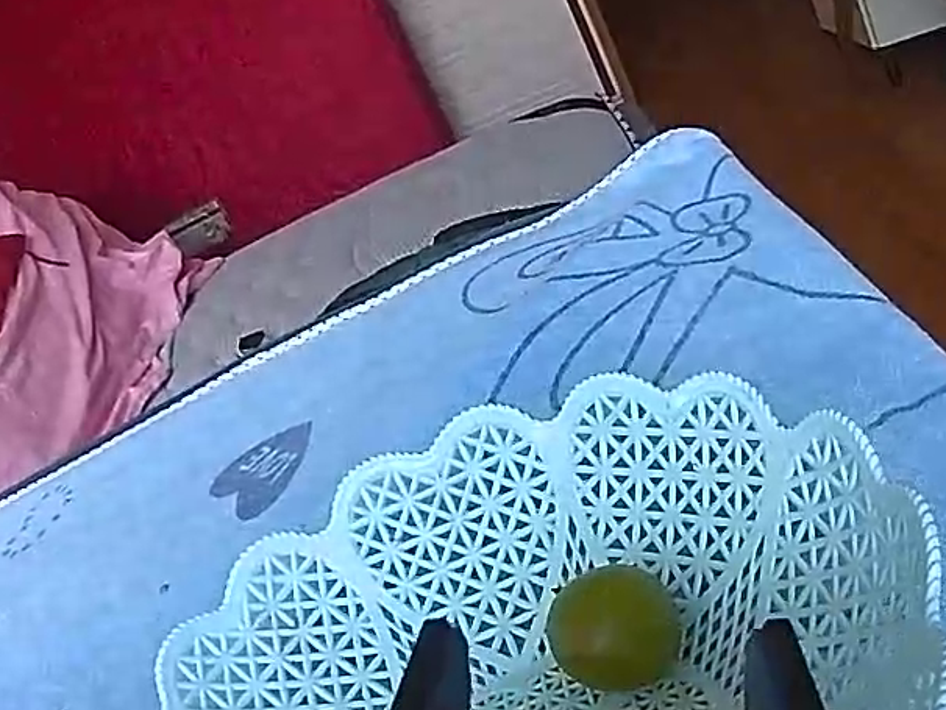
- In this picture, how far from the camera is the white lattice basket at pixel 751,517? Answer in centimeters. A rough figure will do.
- 26 centimeters
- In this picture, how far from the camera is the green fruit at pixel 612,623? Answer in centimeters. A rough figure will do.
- 24 centimeters
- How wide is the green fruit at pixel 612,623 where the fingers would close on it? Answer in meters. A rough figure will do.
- 0.04 meters
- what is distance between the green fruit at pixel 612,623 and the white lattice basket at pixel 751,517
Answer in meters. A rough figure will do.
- 0.05 meters
